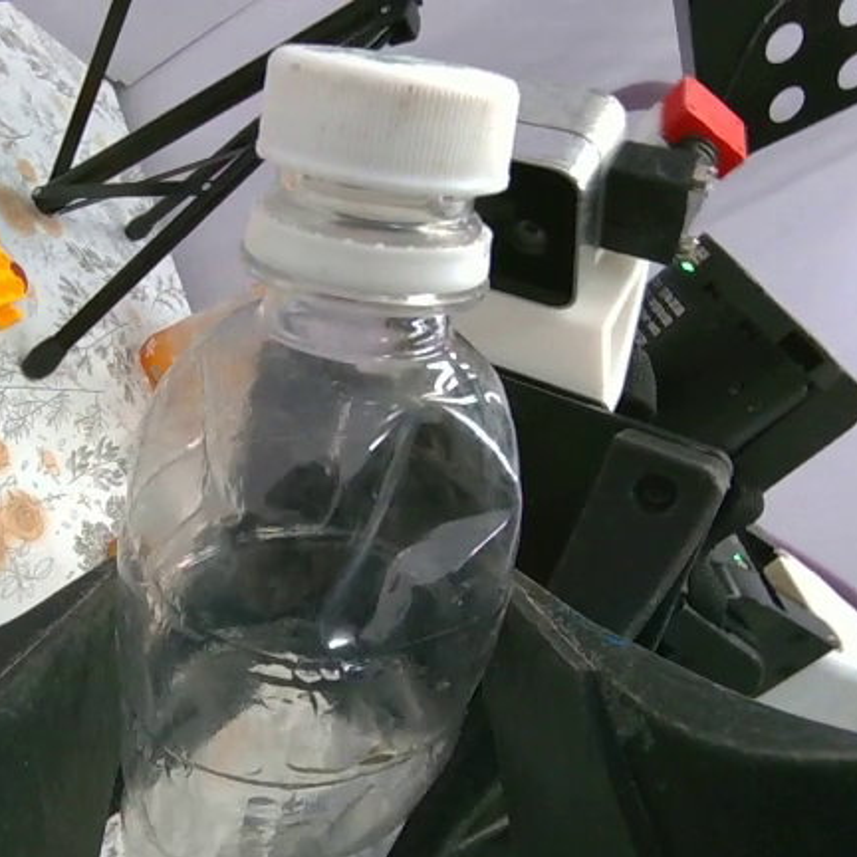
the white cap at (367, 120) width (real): 14 mm
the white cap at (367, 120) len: 30 mm
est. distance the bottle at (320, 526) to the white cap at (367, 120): 49 mm
